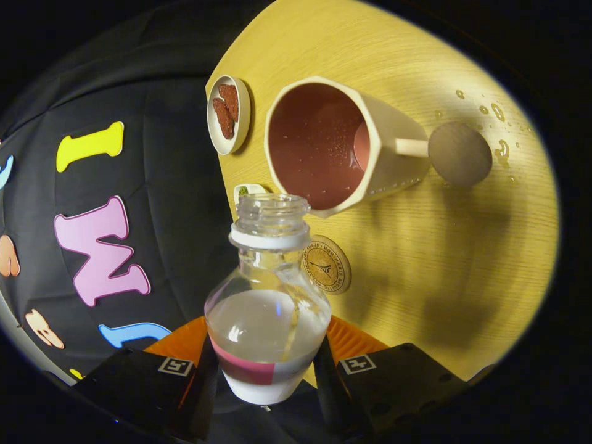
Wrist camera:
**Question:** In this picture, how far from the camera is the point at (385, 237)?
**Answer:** The point at (385, 237) sits 21.0 centimetres from the camera.

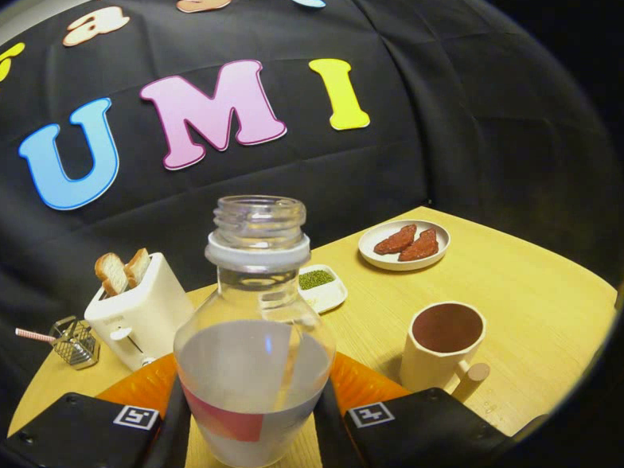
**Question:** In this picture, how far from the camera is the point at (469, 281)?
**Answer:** The point at (469, 281) sits 40.9 centimetres from the camera.

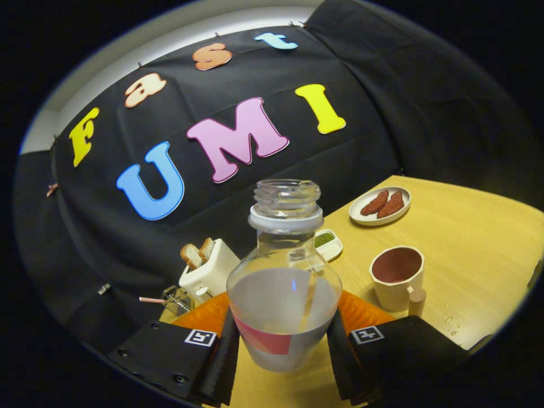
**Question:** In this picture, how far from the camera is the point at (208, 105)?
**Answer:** The point at (208, 105) sits 67.0 centimetres from the camera.

